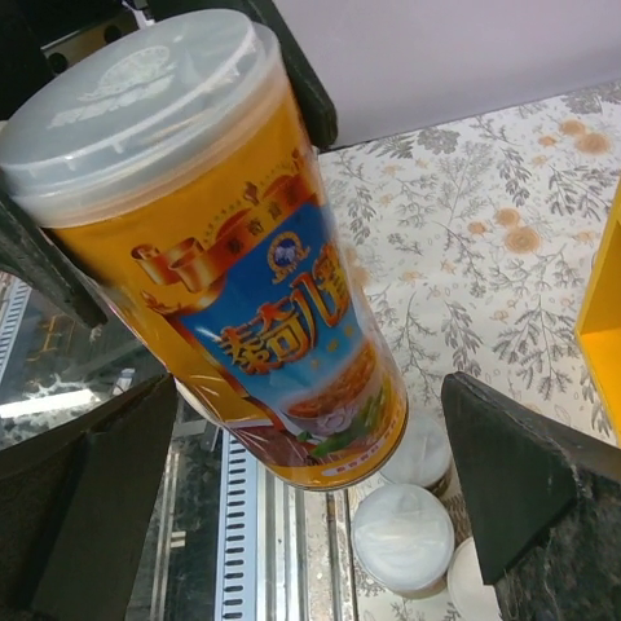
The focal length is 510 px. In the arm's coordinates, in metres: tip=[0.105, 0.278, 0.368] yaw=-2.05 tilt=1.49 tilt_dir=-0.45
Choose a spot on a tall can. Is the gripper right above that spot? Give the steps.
Tall can: pixel (162, 158)
Going straight down, the gripper lands at: (310, 379)
Gap right in the picture: about -0.004 m
Gap up in the picture: about 0.000 m
Picture right, in the arm's axes = (cos(yaw), sin(yaw)) = (cos(-2.05), sin(-2.05)) = (-0.461, -0.887)
Picture up, in the arm's axes = (-sin(yaw), cos(yaw)) = (0.887, -0.461)
Move = gap right * picture right + gap up * picture up = -0.004 * (-0.461, -0.887) + 0.000 * (0.887, -0.461) = (0.002, 0.004) m
New position = tip + move = (0.105, 0.278) + (0.002, 0.004) = (0.107, 0.282) m
Distance to move = sqrt(0.002^2 + 0.004^2) = 0.004 m
Lined up (within 0.02 m)? 0.004 < 0.02, so yes
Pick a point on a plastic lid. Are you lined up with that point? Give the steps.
Plastic lid: pixel (401, 531)
Going straight down, the gripper lands at: (310, 379)
Gap right in the picture: about -0.006 m, ignoring height (the point only appears right of the landing spot because of the viewpoint)
Gap up in the picture: about 0.015 m, ignoring height (the point only appears below the landing spot because of the viewpoint)
Picture right, in the arm's axes = (cos(yaw), sin(yaw)) = (cos(-2.05), sin(-2.05)) = (-0.461, -0.887)
Picture up, in the arm's axes = (-sin(yaw), cos(yaw)) = (0.887, -0.461)
Move = gap right * picture right + gap up * picture up = -0.006 * (-0.461, -0.887) + 0.015 * (0.887, -0.461) = (0.016, -0.002) m
New position = tip + move = (0.105, 0.278) + (0.016, -0.002) = (0.121, 0.276) m
Distance to move = sqrt(0.016^2 + (-0.002)^2) = 0.016 m
Lined up (within 0.02 m)? 0.016 < 0.02, so yes
